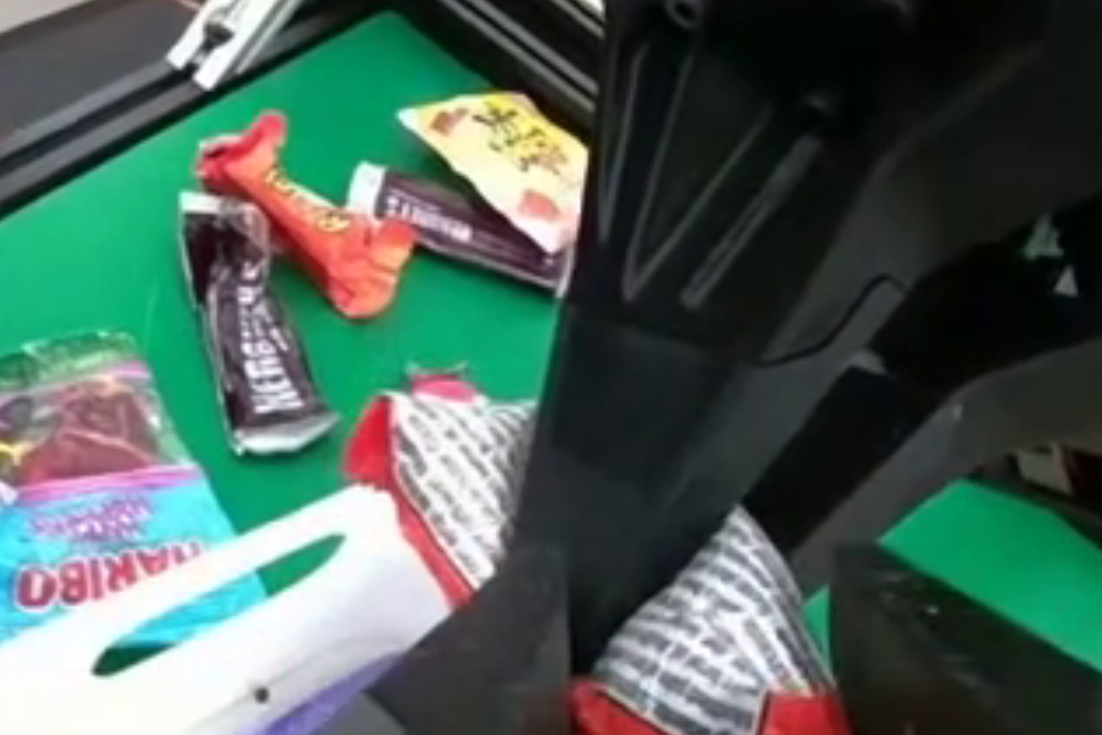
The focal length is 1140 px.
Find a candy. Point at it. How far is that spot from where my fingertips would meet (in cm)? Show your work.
Where the fingertips would meet: pixel (677, 615), depth: about 10.9 cm
Candy: pixel (351, 250), depth: about 35.9 cm
Ahead = object depth - fingertip depth = 35.9 - 10.9 = 25.0 cm
Right of the fingertips: about -7.9 cm
Down from the fingertips: about -7.3 cm
Distance = sqrt(ahead^2 + right^2 + down^2) = sqrt(25.0^2 + (-7.9)^2 + (-7.3)^2) = 27.2 cm
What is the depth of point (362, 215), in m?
0.379
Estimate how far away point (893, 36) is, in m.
0.107
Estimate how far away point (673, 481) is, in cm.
10.9
